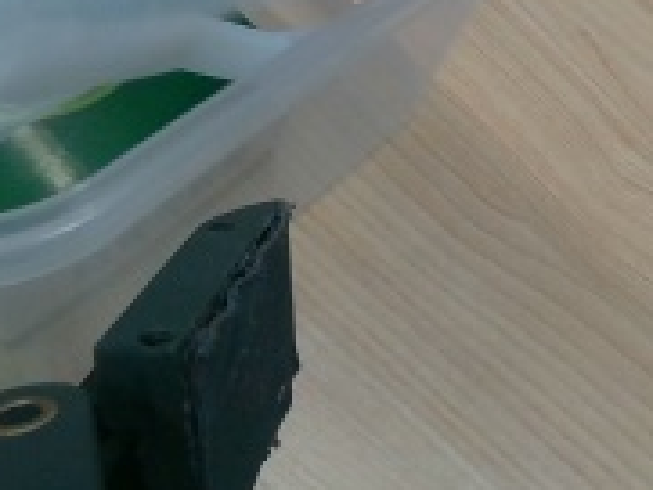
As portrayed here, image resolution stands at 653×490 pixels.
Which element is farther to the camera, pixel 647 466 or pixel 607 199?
pixel 607 199

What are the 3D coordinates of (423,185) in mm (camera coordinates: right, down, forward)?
(33, -20, 262)

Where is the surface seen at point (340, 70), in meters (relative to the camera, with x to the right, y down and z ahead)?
(0.003, -0.036, 0.160)

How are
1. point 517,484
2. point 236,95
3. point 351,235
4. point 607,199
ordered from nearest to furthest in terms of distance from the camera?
point 236,95, point 517,484, point 351,235, point 607,199

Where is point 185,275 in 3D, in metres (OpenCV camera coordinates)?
(-0.014, 0.003, 0.086)

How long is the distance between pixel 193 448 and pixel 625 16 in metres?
0.304

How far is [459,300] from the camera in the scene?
24.6cm

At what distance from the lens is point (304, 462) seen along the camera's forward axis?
0.217 meters

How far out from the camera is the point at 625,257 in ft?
0.866

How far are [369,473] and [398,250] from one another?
69 millimetres

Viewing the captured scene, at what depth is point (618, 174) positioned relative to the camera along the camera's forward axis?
279 millimetres

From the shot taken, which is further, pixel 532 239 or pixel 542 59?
pixel 542 59

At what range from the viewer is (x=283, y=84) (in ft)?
0.496

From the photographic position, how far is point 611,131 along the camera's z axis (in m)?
0.288

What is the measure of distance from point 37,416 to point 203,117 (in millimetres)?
81

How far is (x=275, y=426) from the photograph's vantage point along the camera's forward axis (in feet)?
0.318

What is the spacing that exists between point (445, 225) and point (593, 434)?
8.1 cm

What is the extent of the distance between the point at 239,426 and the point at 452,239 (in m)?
0.180

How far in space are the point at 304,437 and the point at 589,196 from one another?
0.133 metres

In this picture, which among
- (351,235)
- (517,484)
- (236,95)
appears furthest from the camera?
(351,235)

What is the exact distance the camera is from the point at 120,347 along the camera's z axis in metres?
0.072

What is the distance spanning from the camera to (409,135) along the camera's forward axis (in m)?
0.270
